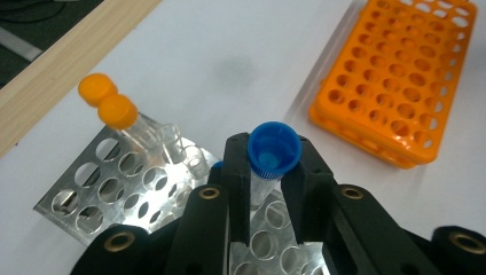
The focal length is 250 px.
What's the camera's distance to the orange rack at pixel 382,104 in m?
I'd estimate 0.259 m.

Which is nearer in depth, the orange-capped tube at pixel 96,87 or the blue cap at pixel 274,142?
Looks like the blue cap.

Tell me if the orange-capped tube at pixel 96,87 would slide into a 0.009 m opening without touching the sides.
no

